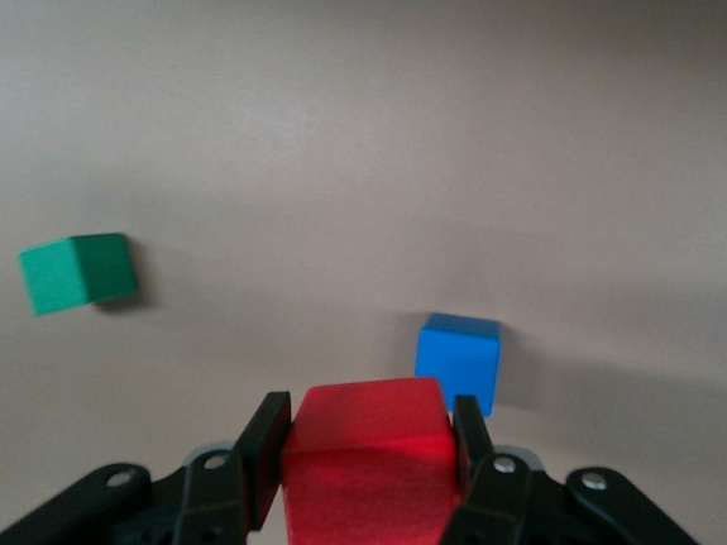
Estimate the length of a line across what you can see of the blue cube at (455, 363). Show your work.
True span ~ 5.1 cm
Endpoints: (414, 358), (498, 369)
Span in the image = sqrt((498 - 414)**2 + (369 - 358)**2) = 85 px
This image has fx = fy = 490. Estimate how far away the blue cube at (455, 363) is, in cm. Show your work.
Distance from the camera = focal length * true span / span in the image = 490 * 5.1 / 85 = 29.4 cm
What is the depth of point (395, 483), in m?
0.14
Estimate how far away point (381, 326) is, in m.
0.35
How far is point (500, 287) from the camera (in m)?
0.33
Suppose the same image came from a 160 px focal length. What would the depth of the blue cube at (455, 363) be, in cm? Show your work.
Distance from the camera = focal length * true span / span in the image = 160 * 5.1 / 85 = 9.6 cm
